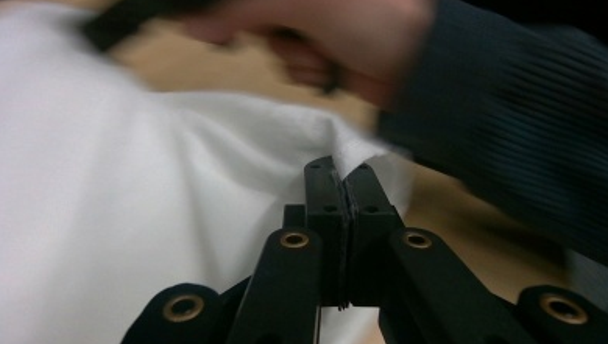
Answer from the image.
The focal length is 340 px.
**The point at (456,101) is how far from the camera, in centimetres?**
about 15.8 centimetres

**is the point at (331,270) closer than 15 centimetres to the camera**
yes

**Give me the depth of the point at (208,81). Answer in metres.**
about 0.333 metres

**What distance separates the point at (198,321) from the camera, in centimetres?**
about 5.4 centimetres

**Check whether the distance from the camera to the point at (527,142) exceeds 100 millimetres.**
yes

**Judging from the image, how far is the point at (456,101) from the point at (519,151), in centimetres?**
about 4.2 centimetres

